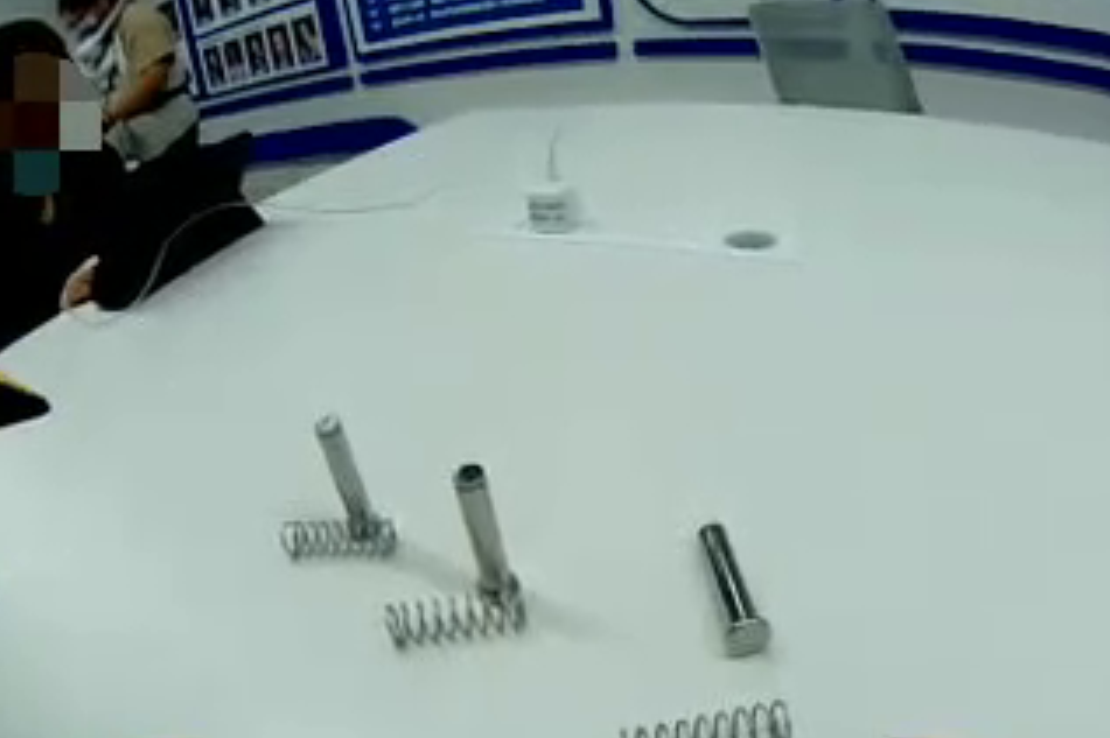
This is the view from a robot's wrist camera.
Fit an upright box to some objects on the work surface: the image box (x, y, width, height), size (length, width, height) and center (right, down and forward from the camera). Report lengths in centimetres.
silver metal pin: [455, 462, 63, 140], [1.3, 1.2, 5.6], [-2.4, 6.2, 26.1] cm

